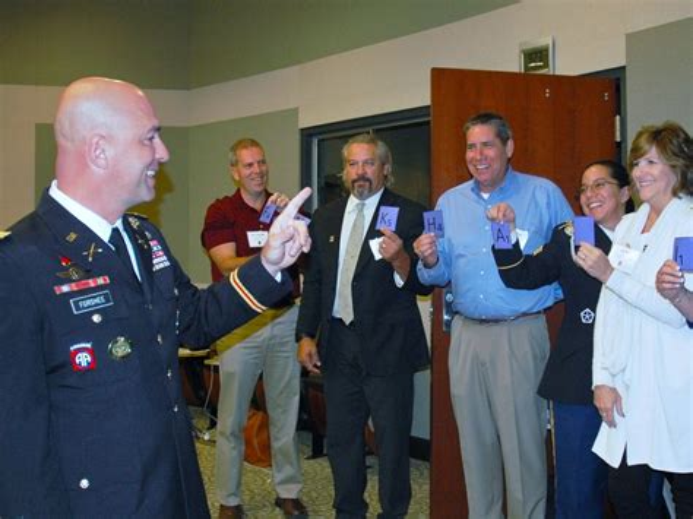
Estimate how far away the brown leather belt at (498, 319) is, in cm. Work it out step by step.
Edge pixels: (455, 315), (542, 313)
True span ≈ 35.7 cm
Span in pixels = √((542 - 455)² + (315 - 313)²) = 87 px
Focal length ≈ 860 px
Depth = focal length · true span / span in pixels = 860 · 35.7 / 87 = 352.9 cm
